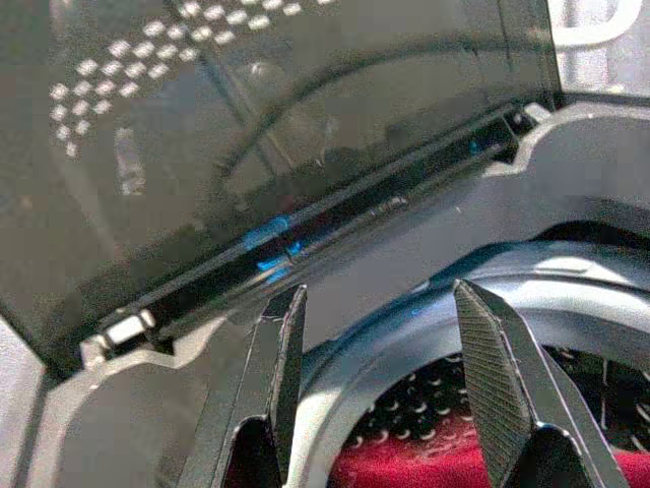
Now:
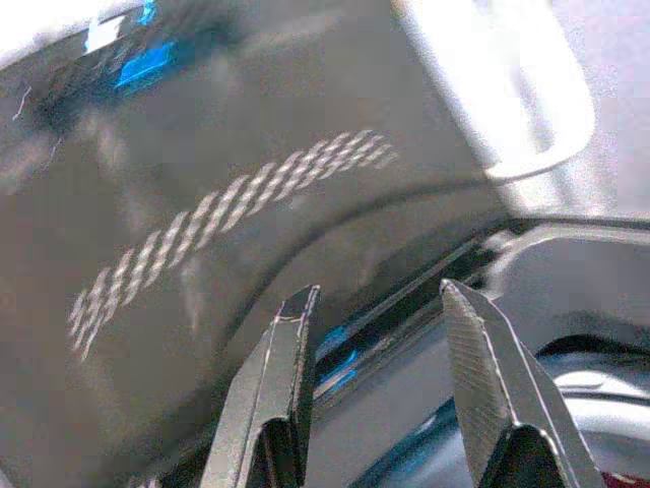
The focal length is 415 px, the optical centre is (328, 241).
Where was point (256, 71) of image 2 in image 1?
out of view
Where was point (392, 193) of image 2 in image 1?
[423, 43]
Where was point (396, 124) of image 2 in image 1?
out of view
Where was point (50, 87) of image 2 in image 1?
out of view
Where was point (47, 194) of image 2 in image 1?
out of view
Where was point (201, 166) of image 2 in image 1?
out of view
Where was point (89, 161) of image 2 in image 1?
out of view
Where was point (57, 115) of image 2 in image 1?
out of view
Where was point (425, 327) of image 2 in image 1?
[430, 191]
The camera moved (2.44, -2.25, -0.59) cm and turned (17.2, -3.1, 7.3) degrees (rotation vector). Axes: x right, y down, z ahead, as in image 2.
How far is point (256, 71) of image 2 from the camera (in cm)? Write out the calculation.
In image 1: out of view, so can't triangulate
Estimated depth ≈ 33.0 cm
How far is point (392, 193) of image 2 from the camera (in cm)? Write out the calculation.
In image 1: (423, 43)
Lens distortion: small
With the camera's turn undone = (423, 43) rotated by (-17.2, 3.1, -7.3) degrees = (421, 168)
Shift in x = 421 - 392 = 29 px
Pixels from centre = 421 - 328 = 93 px
Depth = (focal length · move right - pixels from centre · move ahead) / shift = (415 · 2.44 - 93 · (-0.59)) / 29 = (1012.6 - (-54.87)) / 29 = 1067.47 / 29 = 36.8 cm
